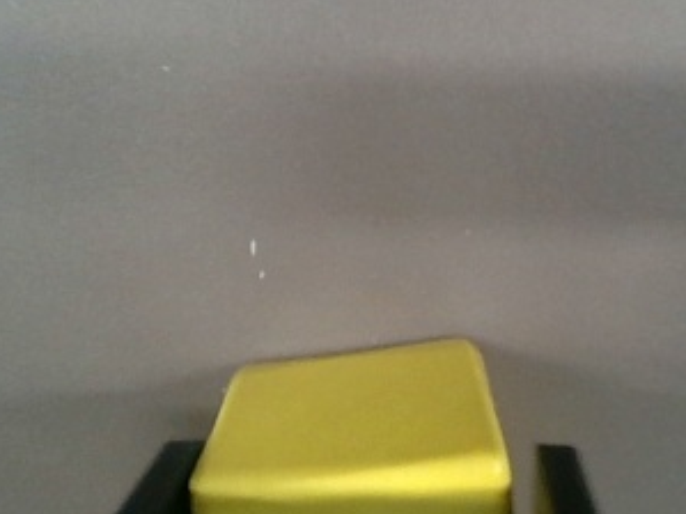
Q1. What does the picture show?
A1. It shows a glossy yellow object with rounded corners at the bottom of the frame, with dark parts on either side of it and a plain greyish surface marked by a few tiny white specks.

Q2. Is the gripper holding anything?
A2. A yellow block-like object sits between the dark finger-like parts at the bottom edge, but it isn't clear whether they are gripping it.

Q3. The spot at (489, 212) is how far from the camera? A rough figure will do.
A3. I'd estimate 17 centimetres.

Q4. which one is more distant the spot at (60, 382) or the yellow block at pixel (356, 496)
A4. The spot at (60, 382) lies farther out.

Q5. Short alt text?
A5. A shiny yellow block-like object with rounded edges against a plain greyish-brown surface.

